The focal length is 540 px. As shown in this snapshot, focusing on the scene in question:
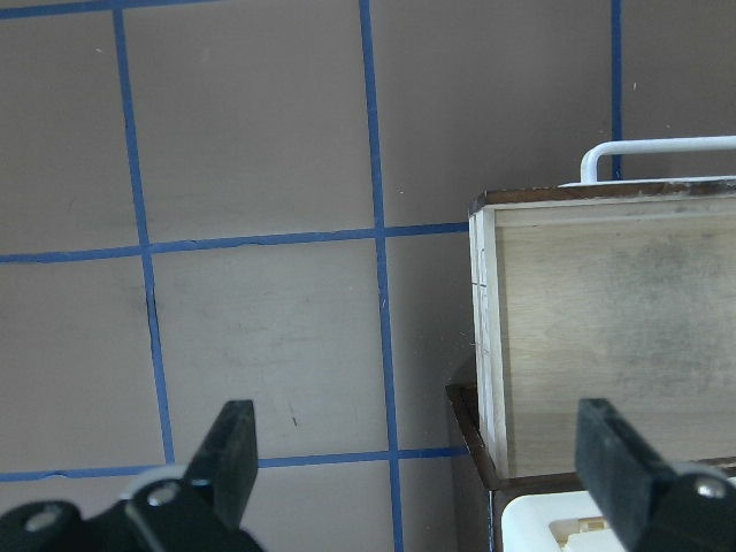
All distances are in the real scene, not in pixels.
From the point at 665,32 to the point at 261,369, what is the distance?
0.523 m

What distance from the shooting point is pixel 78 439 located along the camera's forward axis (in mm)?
570

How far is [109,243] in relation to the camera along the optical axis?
0.546 m

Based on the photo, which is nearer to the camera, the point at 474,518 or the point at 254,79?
the point at 474,518

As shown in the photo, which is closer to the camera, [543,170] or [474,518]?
[474,518]

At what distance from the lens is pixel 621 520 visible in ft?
0.376

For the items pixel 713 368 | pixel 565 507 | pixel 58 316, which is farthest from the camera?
pixel 58 316

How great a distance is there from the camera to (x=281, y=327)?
55.6 centimetres

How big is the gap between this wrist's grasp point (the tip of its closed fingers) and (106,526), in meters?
0.087

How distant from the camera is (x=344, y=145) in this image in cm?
53.4

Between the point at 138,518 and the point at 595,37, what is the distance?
1.861 feet

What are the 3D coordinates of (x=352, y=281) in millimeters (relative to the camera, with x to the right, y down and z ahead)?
(-25, 7, 550)

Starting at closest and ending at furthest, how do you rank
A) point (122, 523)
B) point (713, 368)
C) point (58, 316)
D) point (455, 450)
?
1. point (122, 523)
2. point (713, 368)
3. point (455, 450)
4. point (58, 316)

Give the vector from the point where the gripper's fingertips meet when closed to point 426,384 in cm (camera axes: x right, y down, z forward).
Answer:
(4.0, 7.6, 40.3)

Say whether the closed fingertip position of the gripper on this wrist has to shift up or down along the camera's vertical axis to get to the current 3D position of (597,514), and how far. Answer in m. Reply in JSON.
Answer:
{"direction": "down", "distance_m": 0.107}

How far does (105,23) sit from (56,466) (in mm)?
460

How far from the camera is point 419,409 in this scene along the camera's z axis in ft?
1.856

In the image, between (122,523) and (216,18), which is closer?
(122,523)

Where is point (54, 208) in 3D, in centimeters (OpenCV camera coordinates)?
(-32.6, -6.7, 54.1)

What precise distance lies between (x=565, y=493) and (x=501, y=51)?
15.75 inches

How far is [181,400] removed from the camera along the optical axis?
56.5 centimetres

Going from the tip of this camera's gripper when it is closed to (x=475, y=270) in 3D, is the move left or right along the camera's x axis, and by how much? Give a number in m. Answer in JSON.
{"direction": "right", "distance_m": 0.070}

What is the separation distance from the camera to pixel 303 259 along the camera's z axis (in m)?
0.547

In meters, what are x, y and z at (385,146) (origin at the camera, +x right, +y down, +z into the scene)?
(0.009, -0.127, 0.534)

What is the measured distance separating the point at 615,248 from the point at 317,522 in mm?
413

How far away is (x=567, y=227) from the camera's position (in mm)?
434

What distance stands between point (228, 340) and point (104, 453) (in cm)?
18.4
